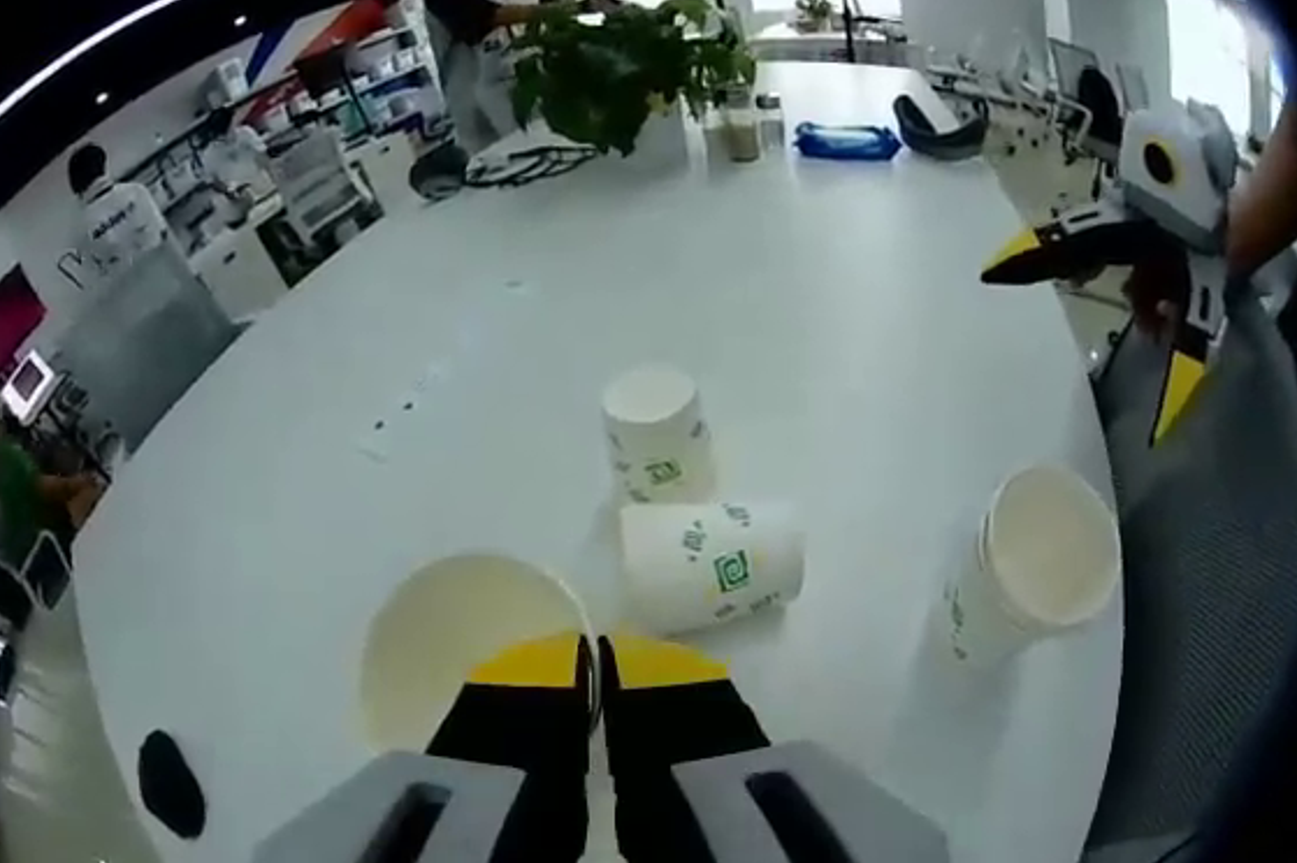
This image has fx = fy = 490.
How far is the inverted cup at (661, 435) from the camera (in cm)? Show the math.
True span ≈ 5.4 cm
Edge pixels: (608, 445), (706, 427)
Apparent span = √((706 − 608)² + (445 − 427)²) = 100 px
Depth = focal length × true span / apparent span = 490 × 5.4 / 100 = 26.5 cm
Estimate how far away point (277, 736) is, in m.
0.229
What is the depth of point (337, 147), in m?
2.373
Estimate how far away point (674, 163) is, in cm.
74.1
